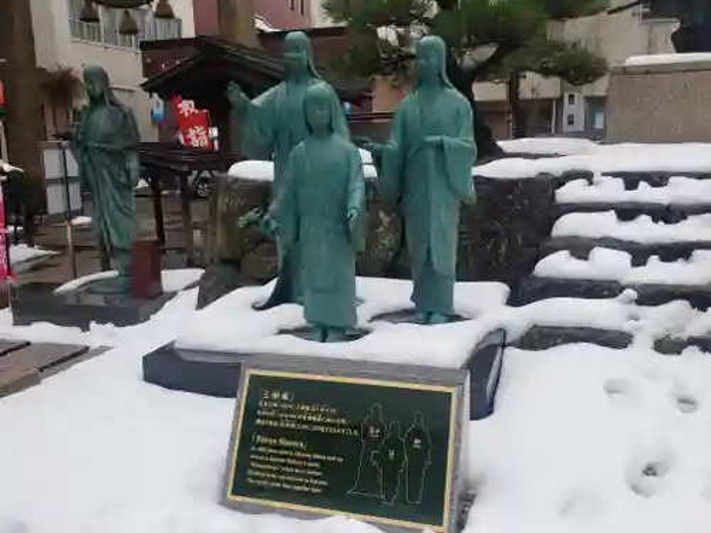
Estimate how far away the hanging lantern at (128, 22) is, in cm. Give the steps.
Edges: (128, 9), (128, 35)
True size ≈ 32.6 cm
Size in the image = 35 - 9 = 26 px
Focal length ≈ 760 px
Distance = focal length × true size / size in the image = 760 × 32.6 / 26 = 952.9 cm
